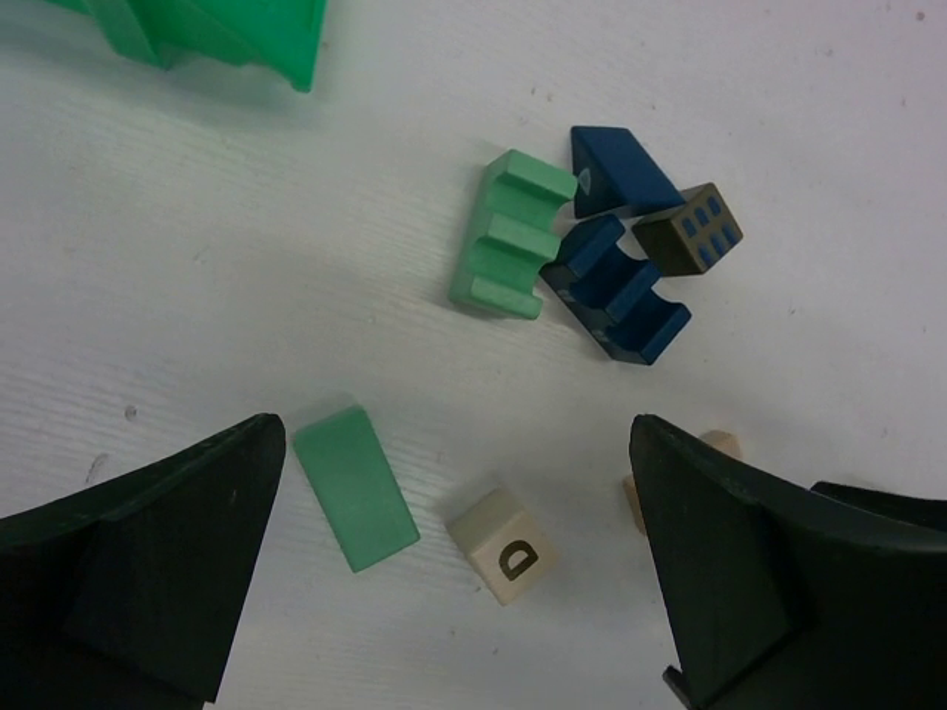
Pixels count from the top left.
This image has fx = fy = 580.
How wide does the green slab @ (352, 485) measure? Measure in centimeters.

Roughly 2.9 centimeters.

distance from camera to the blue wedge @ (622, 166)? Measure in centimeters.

Roughly 23.8 centimeters.

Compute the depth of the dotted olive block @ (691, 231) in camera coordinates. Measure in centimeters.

Roughly 24.6 centimeters.

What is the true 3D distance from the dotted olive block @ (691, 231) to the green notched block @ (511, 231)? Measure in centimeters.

Roughly 8.3 centimeters.

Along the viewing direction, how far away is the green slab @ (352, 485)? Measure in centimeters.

Roughly 22.2 centimeters.

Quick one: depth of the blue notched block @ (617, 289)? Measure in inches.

Roughly 9.4 inches.

